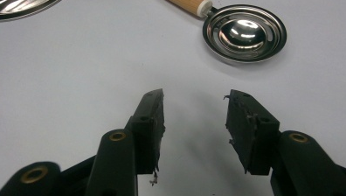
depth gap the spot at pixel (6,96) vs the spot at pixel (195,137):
3 cm
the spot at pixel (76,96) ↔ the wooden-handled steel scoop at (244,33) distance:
16 cm
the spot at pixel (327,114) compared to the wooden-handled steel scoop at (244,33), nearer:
the spot at pixel (327,114)
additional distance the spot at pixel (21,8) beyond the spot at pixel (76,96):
6 cm
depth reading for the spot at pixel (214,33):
18 cm
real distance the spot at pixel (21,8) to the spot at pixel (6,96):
12 cm
